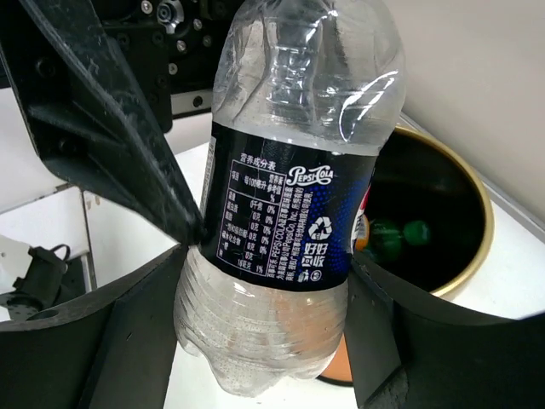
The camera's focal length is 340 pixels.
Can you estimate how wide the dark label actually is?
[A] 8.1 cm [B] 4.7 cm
[B] 4.7 cm
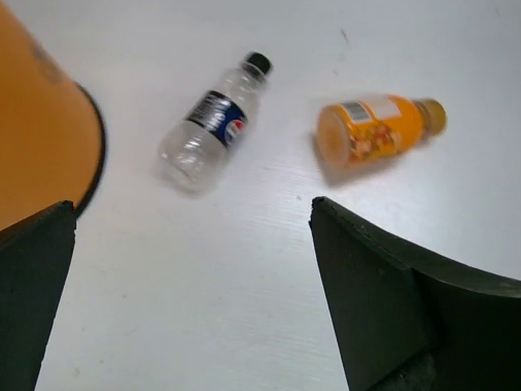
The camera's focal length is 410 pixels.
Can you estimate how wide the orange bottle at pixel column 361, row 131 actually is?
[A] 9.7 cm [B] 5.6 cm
[B] 5.6 cm
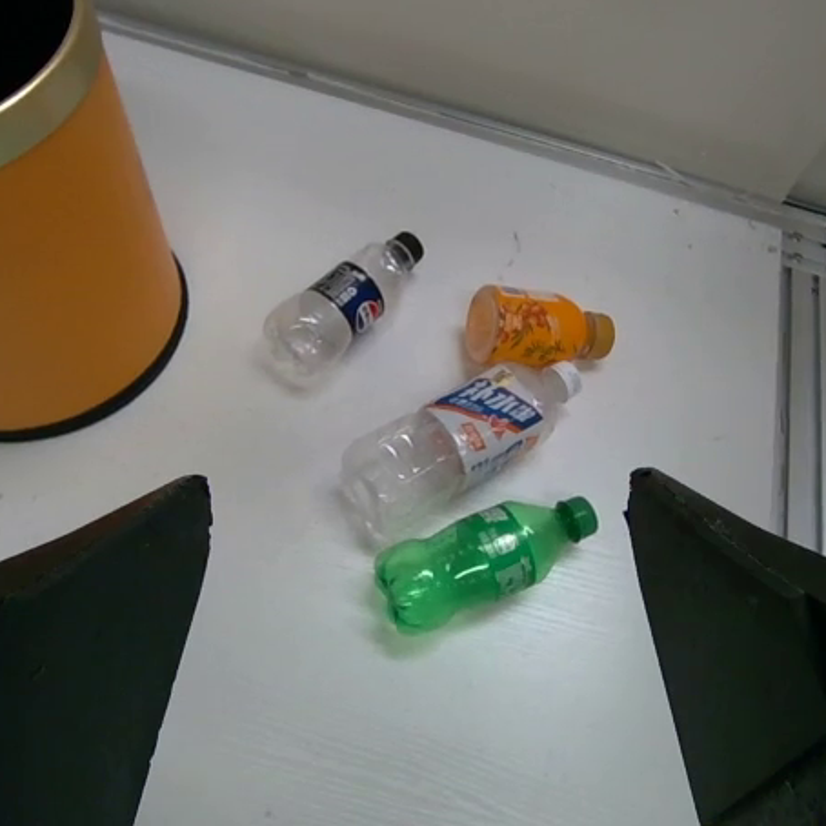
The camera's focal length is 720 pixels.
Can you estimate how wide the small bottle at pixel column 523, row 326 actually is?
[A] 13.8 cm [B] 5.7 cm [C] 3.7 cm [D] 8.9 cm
[B] 5.7 cm
